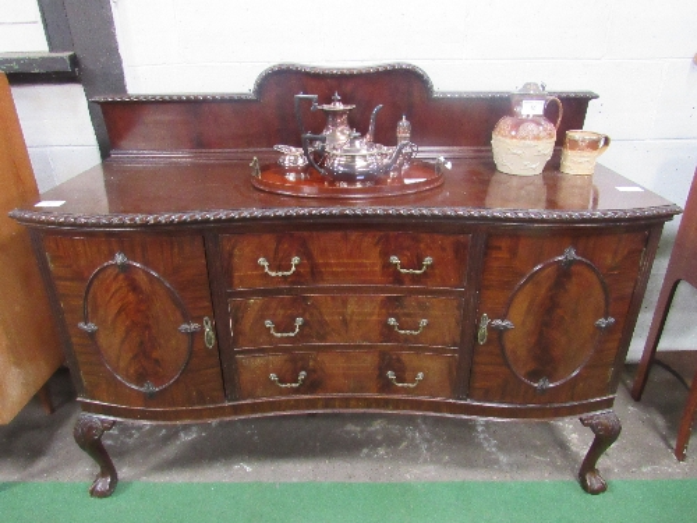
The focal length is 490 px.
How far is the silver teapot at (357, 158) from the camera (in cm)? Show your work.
Opposite edges: (303, 146), (413, 146)
Physical size ≈ 28.8 cm
Size in pixels = 413 − 303 = 110 px
Distance = focal length × physical size ÷ size in pixels = 490 × 28.8 ÷ 110 = 128.3 cm
